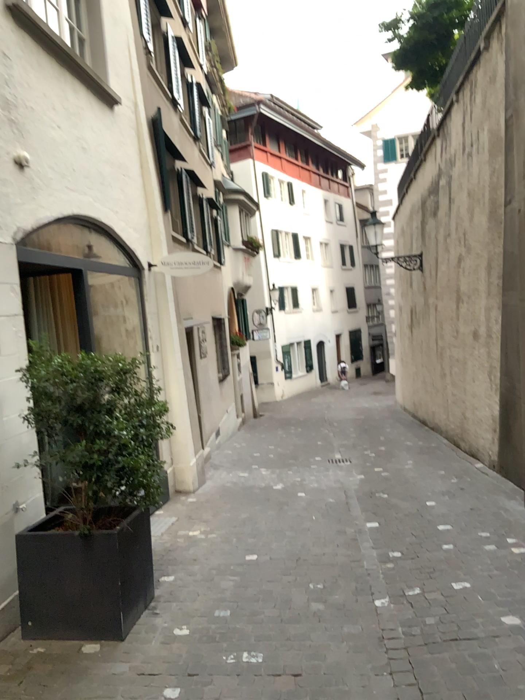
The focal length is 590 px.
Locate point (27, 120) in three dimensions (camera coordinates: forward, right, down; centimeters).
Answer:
(409, -164, -158)

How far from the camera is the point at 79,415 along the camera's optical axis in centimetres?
336

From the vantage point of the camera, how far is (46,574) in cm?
331

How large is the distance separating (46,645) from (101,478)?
0.95m

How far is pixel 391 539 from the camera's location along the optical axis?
4.64 metres

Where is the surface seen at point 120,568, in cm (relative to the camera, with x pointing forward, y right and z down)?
(340, -83, 128)

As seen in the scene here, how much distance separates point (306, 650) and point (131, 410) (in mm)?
1646

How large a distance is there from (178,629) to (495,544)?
94.5 inches

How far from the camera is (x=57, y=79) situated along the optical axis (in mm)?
4723

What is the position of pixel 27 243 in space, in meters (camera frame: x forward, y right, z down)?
(4.02, -1.62, -0.72)

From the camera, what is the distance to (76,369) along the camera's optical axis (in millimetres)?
3260

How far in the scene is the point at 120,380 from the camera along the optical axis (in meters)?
3.60

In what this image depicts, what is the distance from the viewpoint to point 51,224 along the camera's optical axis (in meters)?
4.38

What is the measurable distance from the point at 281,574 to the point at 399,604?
90 centimetres

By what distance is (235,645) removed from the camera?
311cm

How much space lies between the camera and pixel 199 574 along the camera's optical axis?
4109 mm
